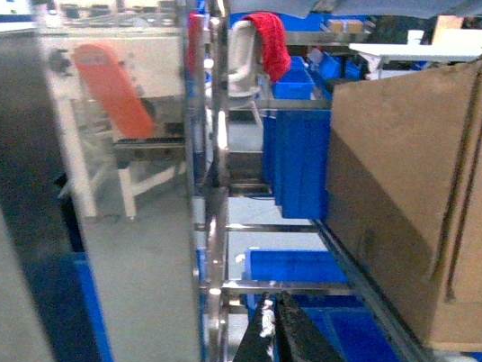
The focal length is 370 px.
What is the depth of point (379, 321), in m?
0.35
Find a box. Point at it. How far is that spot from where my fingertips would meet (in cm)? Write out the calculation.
Where the fingertips would meet: pixel (274, 307), depth: about 10.0 cm
Box: pixel (423, 178), depth: about 26.3 cm
Ahead = object depth - fingertip depth = 26.3 - 10.0 = 16.3 cm
Right of the fingertips: about 12.2 cm
Down from the fingertips: about -5.6 cm
Straight-line distance = sqrt(ahead^2 + right^2 + down^2) = sqrt(16.3^2 + 12.2^2 + (-5.6)^2) = 21.1 cm
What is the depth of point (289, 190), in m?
0.57
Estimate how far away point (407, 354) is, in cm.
29.5
